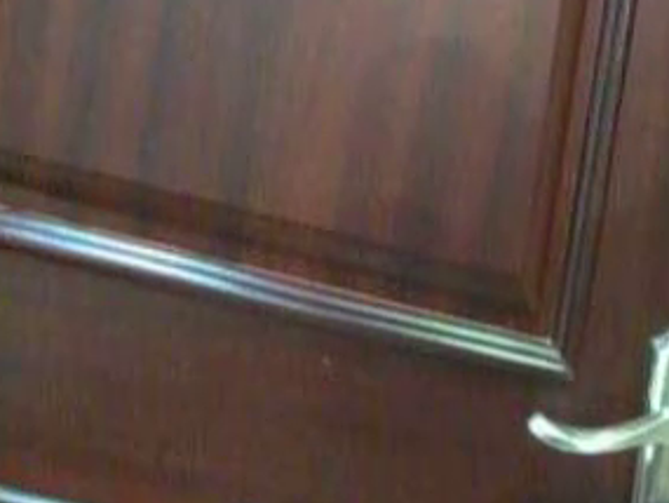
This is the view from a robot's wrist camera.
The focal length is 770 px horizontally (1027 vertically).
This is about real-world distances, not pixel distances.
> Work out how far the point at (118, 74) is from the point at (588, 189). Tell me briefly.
30.6 centimeters or so.
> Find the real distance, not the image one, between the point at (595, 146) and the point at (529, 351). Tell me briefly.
Close to 10.8 centimeters.
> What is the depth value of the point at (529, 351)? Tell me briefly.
Approximately 48.4 centimeters.
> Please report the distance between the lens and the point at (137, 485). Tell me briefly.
Roughly 50.9 centimeters.
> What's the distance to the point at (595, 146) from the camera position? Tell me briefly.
I'd estimate 47.6 centimeters.
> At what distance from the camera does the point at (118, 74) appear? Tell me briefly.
It's 50.3 centimeters away.
